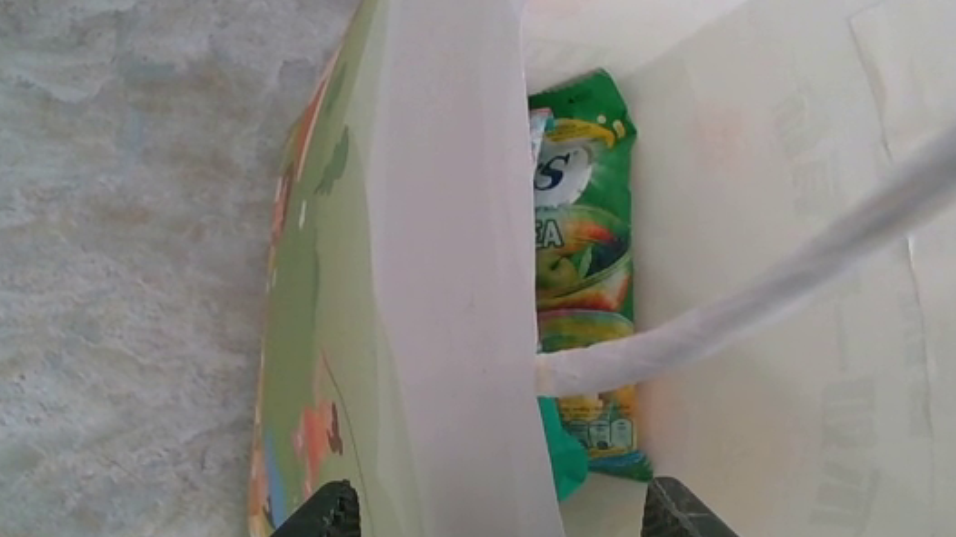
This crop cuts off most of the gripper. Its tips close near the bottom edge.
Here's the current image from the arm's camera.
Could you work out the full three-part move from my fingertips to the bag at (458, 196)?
left 0.6 centimeters / up 3.9 centimeters / forward 1.8 centimeters
